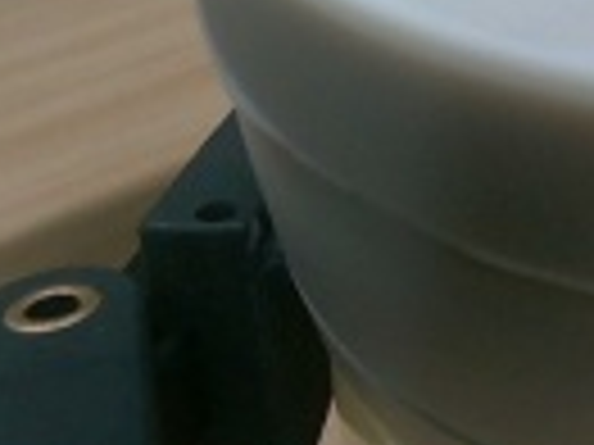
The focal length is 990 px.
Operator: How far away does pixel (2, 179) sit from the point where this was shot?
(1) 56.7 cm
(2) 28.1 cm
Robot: 2
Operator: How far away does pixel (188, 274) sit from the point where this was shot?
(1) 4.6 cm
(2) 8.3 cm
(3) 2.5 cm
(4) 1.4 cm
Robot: 2
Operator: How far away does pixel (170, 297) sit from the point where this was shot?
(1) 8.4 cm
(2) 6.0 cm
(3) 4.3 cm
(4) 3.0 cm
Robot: 1
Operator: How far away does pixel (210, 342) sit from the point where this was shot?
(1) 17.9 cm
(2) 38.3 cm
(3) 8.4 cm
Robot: 3
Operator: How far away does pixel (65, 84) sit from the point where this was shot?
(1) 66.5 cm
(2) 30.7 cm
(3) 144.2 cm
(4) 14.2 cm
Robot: 2
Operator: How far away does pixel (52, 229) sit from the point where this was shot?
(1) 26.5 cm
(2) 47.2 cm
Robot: 1
